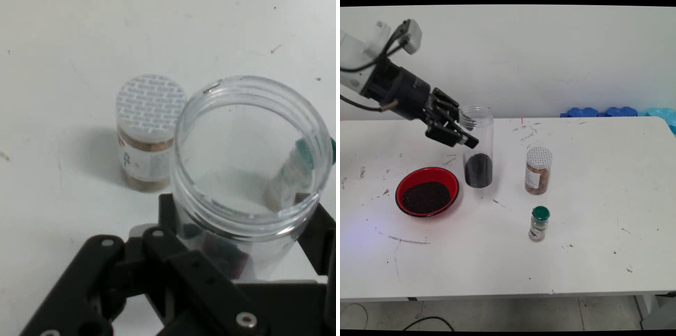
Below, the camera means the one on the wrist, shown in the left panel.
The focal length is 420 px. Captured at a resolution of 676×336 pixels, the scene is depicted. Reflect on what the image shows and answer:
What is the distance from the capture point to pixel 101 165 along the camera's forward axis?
473 millimetres

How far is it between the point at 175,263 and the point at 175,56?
1.533ft

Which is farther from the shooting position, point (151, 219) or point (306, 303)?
point (151, 219)

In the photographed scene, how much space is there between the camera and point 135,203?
454mm

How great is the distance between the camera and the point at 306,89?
1.788ft

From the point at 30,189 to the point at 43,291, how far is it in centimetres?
11.0

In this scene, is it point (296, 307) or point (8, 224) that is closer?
point (296, 307)

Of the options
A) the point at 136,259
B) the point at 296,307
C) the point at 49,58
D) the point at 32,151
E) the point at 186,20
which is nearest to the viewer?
the point at 296,307

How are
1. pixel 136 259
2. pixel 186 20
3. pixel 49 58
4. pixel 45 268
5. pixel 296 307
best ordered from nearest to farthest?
pixel 296 307 → pixel 136 259 → pixel 45 268 → pixel 49 58 → pixel 186 20

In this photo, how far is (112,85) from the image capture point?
526 millimetres

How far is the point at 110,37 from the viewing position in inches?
22.11

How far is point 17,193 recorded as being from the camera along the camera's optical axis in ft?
1.481

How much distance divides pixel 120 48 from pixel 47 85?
109mm

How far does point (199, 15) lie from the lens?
1.946 feet

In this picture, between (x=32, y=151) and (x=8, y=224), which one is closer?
(x=8, y=224)

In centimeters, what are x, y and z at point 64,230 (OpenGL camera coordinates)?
(-10.6, -6.4, -43.6)

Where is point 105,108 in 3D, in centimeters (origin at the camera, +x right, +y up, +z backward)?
(-7.4, 7.1, -50.9)

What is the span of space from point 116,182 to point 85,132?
74 millimetres

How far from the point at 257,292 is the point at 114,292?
48mm

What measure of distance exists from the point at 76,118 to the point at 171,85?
6.38 inches

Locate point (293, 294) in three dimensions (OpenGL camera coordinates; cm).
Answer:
(3.4, -3.4, -11.6)

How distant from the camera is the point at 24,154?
47.2 cm

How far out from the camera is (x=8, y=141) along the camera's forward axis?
0.479m
